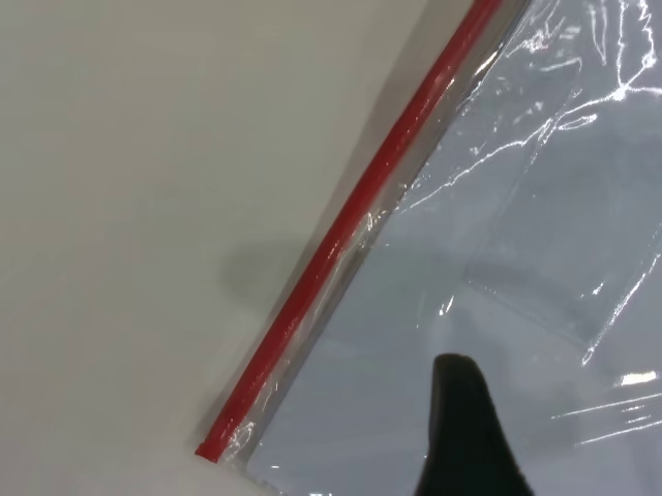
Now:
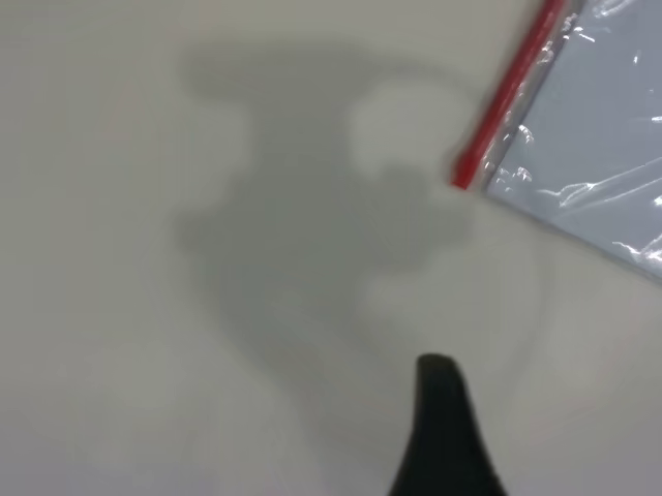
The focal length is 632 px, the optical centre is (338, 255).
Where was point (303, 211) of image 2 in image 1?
[136, 413]
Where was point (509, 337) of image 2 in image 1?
out of view
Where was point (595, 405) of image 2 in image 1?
out of view
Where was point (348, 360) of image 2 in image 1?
out of view
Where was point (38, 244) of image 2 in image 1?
out of view
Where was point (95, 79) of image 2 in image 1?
out of view
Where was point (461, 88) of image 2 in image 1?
[294, 220]
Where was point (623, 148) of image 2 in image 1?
[512, 246]
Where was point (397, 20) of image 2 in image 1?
[196, 161]
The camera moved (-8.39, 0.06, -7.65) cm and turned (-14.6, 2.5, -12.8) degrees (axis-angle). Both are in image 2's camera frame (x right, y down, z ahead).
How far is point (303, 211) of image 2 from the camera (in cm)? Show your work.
Same point in image 1: (136, 413)
Lens distortion: small
With the camera's turn undone = (136, 413) rotated by (14.6, -2.5, 12.8) degrees = (98, 200)
Parallax in x = 98 − 303 = -205 px
Pixels from centre = 98 − 338 = -240 px
Depth = (focal length × move right − pixels from centre × move ahead) / parallax = (632 × (-8.39) − (-240) × (-7.65)) / (-205) = (-5302.48 − 1836) / (-205) = -7138.48 / (-205) = 34.8 cm
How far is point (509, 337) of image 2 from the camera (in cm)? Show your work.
Same point in image 1: out of view, so can't triangulate
Depth by eye ≈ 37.4 cm
